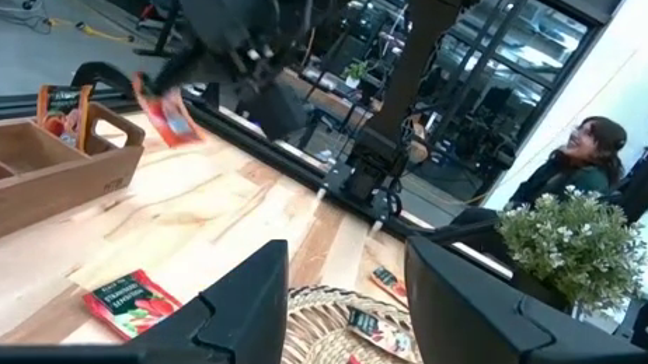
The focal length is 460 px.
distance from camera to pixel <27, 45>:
3064 millimeters
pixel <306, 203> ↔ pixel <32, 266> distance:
424 millimeters
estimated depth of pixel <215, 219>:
517 millimeters
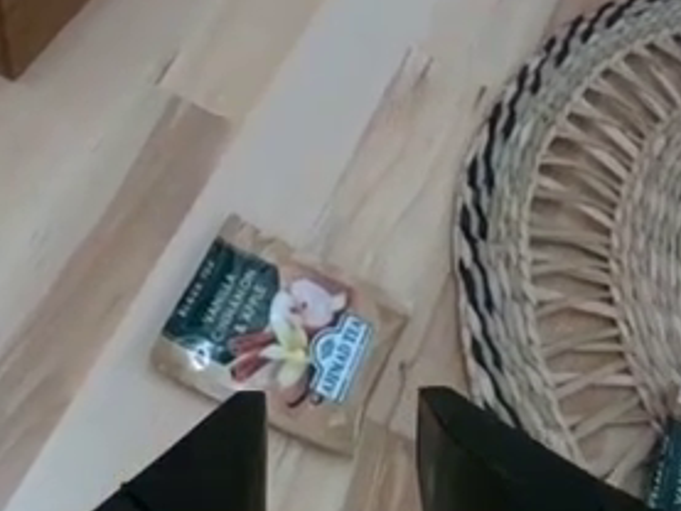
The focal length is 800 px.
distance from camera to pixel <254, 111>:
308 millimeters
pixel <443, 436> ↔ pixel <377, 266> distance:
201 millimeters
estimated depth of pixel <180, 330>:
257 millimeters
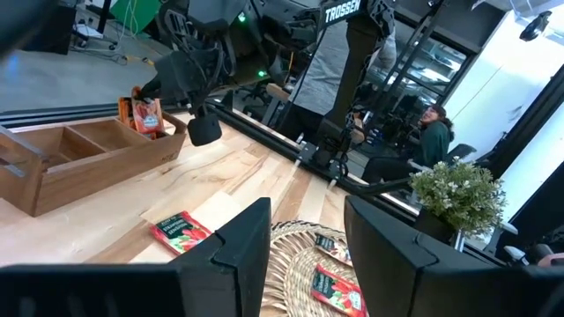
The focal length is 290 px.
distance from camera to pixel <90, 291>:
35 millimeters
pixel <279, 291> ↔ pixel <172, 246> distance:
133 millimeters
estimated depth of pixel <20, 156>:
253 millimeters
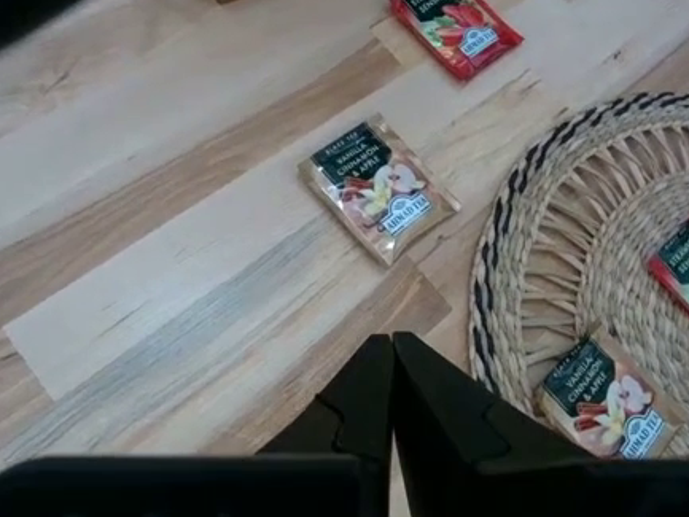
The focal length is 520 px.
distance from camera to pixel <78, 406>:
223 millimeters
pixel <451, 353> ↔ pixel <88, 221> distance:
191 millimeters
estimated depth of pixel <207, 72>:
289 millimeters
